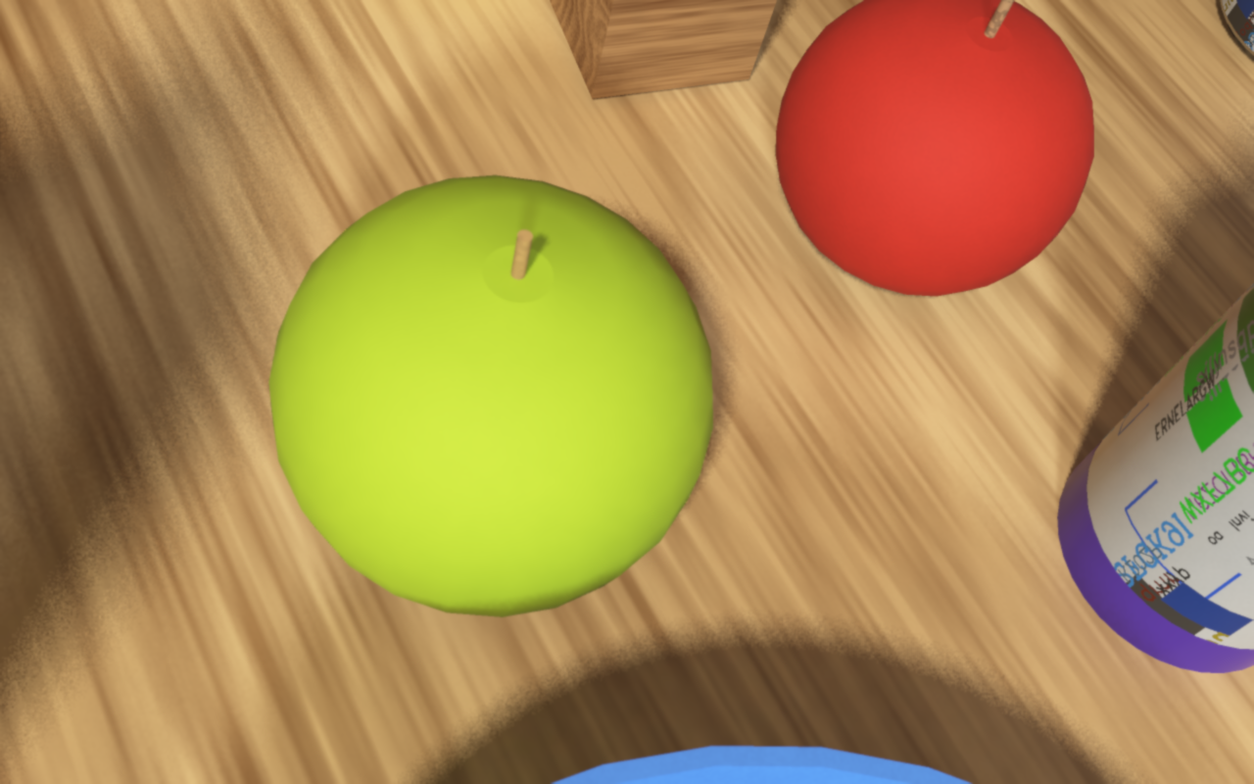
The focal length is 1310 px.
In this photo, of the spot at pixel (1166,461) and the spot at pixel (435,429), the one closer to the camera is the spot at pixel (435,429).
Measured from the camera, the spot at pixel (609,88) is 350mm away.
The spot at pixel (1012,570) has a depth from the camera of 299mm.
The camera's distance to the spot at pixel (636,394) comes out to 221mm.
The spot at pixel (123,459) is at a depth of 274mm.
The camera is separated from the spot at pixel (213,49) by 338mm.
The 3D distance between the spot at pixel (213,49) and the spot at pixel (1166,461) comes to 250mm.
